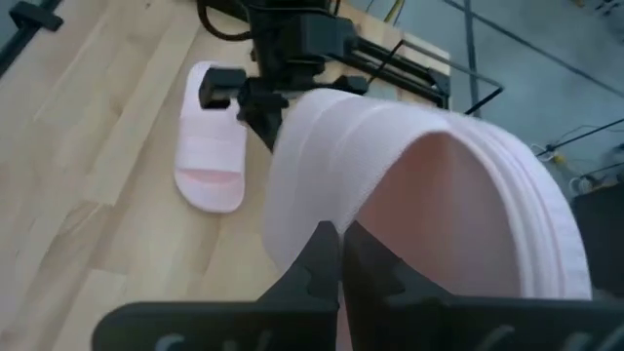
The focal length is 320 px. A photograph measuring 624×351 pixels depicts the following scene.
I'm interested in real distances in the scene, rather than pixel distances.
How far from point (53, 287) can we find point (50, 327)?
0.143 feet

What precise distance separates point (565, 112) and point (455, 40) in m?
1.063

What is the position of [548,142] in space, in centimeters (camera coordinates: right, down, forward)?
(170.0, -25.0, 222.8)

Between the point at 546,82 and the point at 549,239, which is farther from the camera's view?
the point at 546,82

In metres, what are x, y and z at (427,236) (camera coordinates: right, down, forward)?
(0.051, 0.025, 0.136)

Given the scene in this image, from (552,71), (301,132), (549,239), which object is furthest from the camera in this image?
(552,71)

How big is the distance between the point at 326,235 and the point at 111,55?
1.877 feet

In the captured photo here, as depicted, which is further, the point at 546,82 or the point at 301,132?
the point at 546,82

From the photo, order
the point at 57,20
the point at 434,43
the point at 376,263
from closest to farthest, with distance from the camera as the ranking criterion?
the point at 376,263 < the point at 57,20 < the point at 434,43

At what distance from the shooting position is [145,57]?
1.731ft

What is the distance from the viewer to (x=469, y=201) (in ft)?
0.387

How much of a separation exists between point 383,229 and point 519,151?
2.61 inches

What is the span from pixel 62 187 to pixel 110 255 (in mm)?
113

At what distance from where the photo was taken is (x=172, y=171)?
471 mm

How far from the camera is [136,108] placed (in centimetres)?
48.8

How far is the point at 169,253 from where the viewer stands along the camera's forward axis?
0.426 meters

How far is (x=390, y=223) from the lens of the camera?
151 millimetres

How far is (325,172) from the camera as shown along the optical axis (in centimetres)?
12.5

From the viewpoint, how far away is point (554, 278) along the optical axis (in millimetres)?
96

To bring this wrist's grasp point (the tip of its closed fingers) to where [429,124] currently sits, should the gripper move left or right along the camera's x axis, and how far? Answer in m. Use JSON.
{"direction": "right", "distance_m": 0.031}

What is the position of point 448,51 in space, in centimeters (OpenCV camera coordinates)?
(99.9, -91.1, 225.5)

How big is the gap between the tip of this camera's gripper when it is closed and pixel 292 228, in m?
0.040

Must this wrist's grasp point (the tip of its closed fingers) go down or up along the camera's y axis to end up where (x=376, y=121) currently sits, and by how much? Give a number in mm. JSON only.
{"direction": "up", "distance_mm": 40}

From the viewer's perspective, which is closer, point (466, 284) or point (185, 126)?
point (466, 284)

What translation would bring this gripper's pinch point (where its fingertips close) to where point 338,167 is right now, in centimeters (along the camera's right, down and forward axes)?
(0.0, -2.2, 0.8)

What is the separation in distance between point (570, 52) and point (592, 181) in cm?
144.1

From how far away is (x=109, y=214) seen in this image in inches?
16.53
